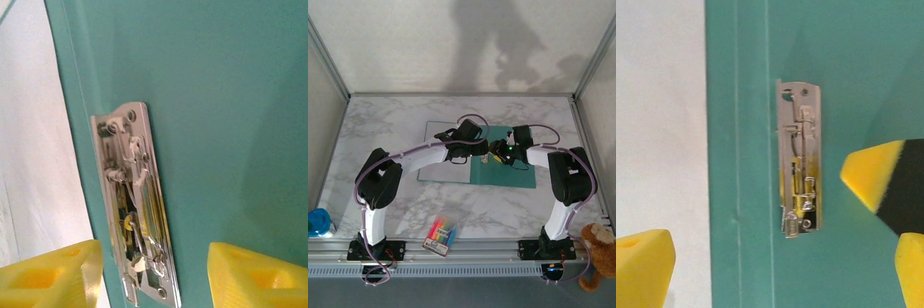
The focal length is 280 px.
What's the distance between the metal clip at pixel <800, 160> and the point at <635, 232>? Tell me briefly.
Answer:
I'd say 0.105 meters.
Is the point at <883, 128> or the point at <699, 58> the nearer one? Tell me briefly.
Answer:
The closer one is the point at <699, 58>.
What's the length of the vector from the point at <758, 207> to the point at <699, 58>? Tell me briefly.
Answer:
Around 0.098 meters.
